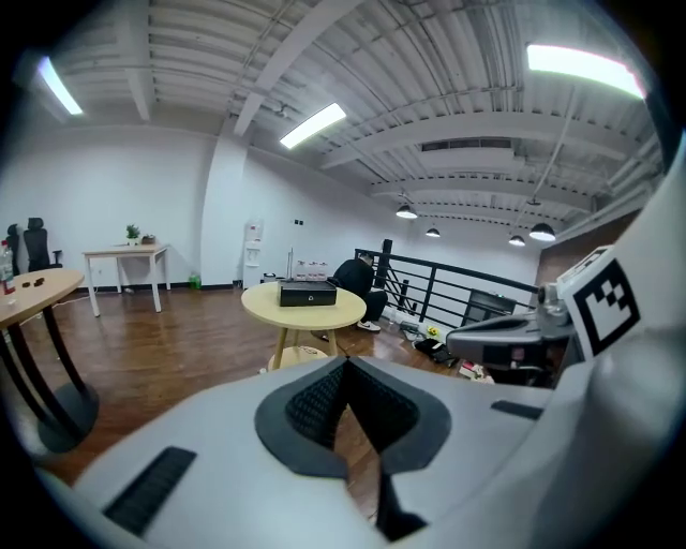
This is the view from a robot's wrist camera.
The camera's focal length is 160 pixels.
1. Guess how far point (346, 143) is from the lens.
2.56 m
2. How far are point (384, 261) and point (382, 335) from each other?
1.96 m
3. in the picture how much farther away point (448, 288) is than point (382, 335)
3.25 m
